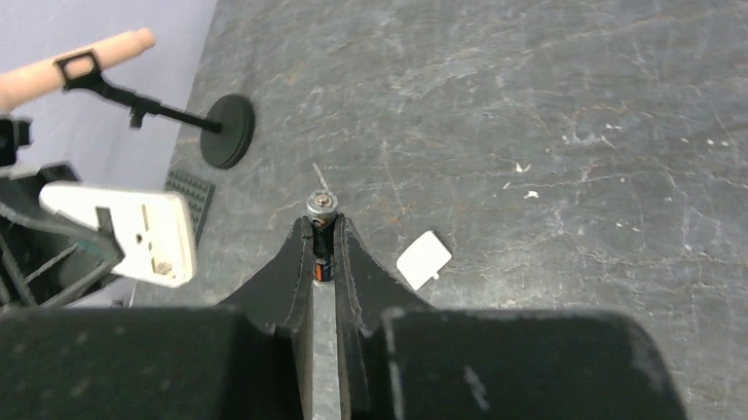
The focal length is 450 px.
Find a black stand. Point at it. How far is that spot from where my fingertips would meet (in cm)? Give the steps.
Where the fingertips would meet: at (325, 226), depth ≈ 14.9 cm
Black stand: at (227, 126), depth ≈ 64.5 cm
Forward = object depth - fingertip depth = 64.5 - 14.9 = 49.6 cm
Right of the fingertips ≈ -14.7 cm
Down from the fingertips ≈ -8.6 cm
Total distance = √(forward² + right² + down²) = √(49.6² + (-14.7)² + (-8.6)²) = 52.4 cm
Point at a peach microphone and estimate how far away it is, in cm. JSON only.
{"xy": [0, 91], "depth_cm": 44.7}
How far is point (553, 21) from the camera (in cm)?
38.1
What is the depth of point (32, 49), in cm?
64.2
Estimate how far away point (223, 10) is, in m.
0.76
